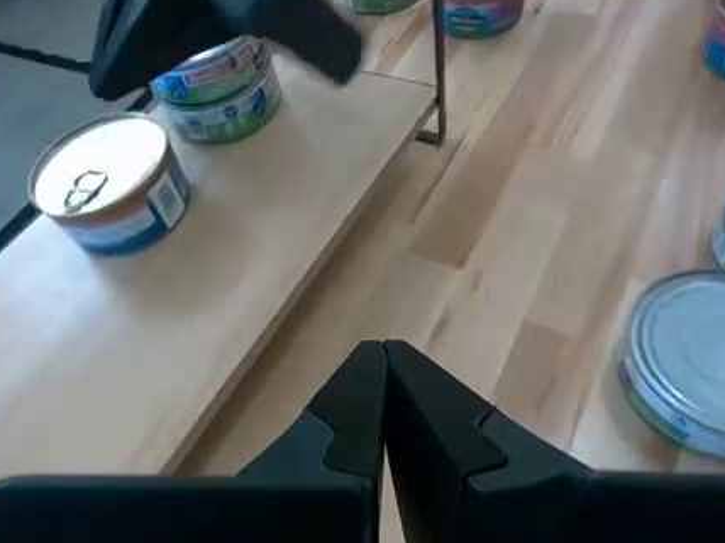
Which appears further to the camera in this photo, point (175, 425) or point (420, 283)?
point (420, 283)

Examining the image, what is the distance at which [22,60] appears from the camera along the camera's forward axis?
2.38 meters

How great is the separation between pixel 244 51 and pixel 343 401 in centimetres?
31.3

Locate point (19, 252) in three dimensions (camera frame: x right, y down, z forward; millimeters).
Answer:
(-221, -12, 341)

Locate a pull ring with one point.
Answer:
(80, 198)

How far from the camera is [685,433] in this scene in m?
0.25

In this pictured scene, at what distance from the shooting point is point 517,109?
416mm

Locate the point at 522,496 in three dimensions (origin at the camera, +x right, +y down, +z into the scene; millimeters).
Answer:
(13, 19, 47)

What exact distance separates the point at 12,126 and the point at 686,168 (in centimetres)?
238.0

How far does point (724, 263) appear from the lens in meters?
0.30

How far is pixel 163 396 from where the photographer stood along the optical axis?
0.27m

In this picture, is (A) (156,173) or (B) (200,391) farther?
(A) (156,173)

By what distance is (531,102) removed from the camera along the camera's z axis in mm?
418

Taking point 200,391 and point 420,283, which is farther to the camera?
point 420,283

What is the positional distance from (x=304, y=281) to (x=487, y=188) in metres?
0.15

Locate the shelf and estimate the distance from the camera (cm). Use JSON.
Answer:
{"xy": [46, 329], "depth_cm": 30.3}

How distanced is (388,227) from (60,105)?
7.219 ft

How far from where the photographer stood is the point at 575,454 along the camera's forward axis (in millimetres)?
266

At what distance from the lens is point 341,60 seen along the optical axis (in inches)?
6.96
